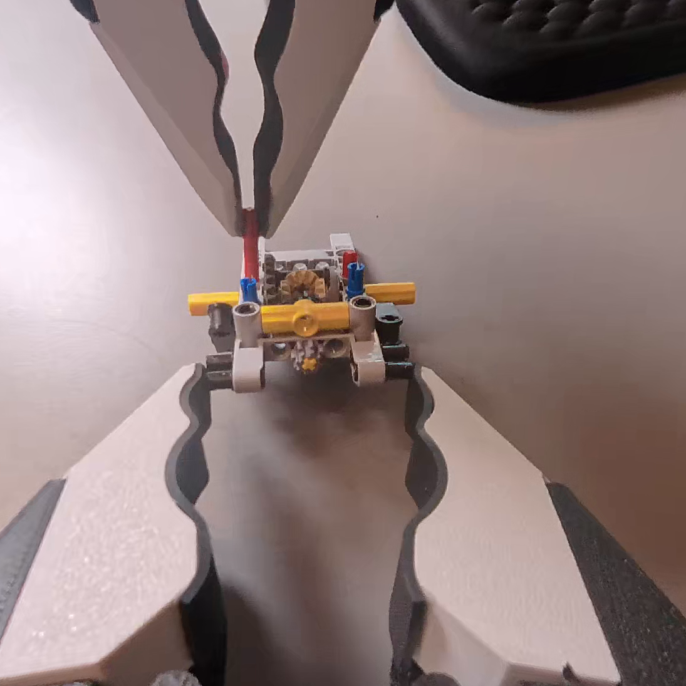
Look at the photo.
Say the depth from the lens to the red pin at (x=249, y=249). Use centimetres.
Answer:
about 16.3 centimetres
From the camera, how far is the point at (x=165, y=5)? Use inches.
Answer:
about 4.3 inches
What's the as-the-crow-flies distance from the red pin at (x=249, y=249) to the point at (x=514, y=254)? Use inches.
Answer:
about 4.3 inches
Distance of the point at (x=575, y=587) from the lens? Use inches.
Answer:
about 2.8 inches
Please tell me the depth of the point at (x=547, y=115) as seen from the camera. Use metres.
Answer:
about 0.255 metres
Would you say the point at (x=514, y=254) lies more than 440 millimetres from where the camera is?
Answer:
no
